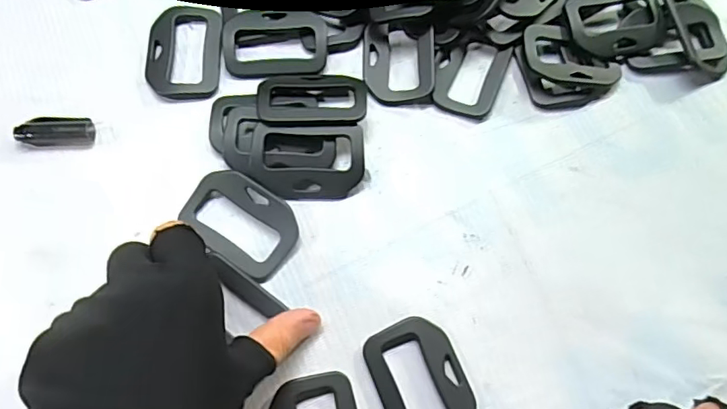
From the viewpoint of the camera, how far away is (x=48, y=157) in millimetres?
289

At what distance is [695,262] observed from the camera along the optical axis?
28.0 cm

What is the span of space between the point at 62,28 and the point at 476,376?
0.309m

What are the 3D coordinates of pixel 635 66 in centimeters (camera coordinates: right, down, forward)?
(16.5, -8.3, 32.1)

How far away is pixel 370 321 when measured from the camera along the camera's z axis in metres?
0.265

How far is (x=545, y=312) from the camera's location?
0.879 ft

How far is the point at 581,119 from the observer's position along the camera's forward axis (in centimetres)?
31.0

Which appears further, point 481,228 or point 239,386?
point 481,228

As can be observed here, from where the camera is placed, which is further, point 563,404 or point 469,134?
point 469,134

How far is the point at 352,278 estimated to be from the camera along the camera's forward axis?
0.895 feet

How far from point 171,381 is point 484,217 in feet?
0.581

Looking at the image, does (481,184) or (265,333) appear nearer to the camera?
(265,333)

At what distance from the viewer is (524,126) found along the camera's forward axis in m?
0.307

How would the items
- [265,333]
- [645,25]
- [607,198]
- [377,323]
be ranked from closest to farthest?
[265,333]
[377,323]
[607,198]
[645,25]

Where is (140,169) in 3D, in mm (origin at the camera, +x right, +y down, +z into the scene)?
(-122, -19, 289)

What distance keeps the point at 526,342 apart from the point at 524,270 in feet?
0.119

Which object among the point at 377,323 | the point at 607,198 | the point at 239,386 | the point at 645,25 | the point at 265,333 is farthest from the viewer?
the point at 645,25

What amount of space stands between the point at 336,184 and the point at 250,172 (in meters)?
0.046

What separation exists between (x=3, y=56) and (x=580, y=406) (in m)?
0.371

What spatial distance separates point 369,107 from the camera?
0.309m

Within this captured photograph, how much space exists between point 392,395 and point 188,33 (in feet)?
0.776

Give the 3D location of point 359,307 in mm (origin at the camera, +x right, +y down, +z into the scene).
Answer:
(-2, 52, 268)

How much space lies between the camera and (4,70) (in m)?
0.309
